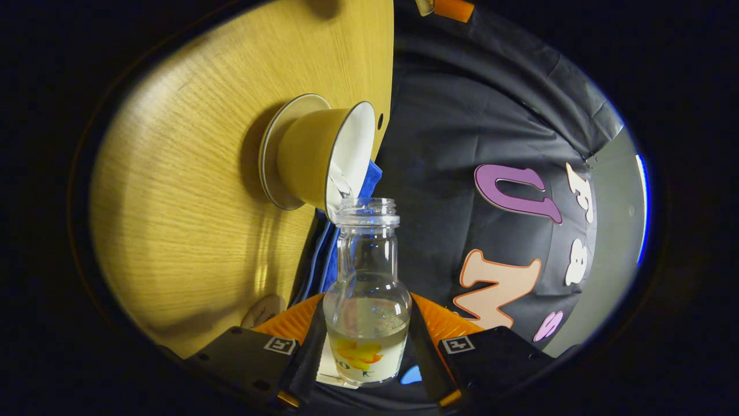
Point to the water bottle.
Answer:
(366, 300)

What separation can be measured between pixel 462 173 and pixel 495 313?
0.490 metres

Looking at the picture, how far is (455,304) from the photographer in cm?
39.6

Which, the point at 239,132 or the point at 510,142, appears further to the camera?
the point at 510,142

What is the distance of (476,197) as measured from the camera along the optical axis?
475 millimetres

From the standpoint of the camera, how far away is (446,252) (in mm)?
450

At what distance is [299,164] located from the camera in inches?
2.79

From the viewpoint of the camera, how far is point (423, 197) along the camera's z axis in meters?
0.519

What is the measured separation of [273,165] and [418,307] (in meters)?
0.130

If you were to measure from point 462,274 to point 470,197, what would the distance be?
0.249 meters

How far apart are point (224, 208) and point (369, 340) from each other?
11.3 centimetres

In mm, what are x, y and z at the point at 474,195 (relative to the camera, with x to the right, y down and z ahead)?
(306, -59, 478)

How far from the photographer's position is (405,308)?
99 mm

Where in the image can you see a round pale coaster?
(263, 311)

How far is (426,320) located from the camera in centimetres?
9.0

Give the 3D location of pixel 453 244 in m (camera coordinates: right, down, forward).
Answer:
(0.224, 0.097, 0.453)

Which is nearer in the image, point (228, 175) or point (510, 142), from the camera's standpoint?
point (228, 175)

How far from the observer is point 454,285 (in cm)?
41.6

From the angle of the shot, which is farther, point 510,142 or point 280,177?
point 510,142

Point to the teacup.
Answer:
(323,153)
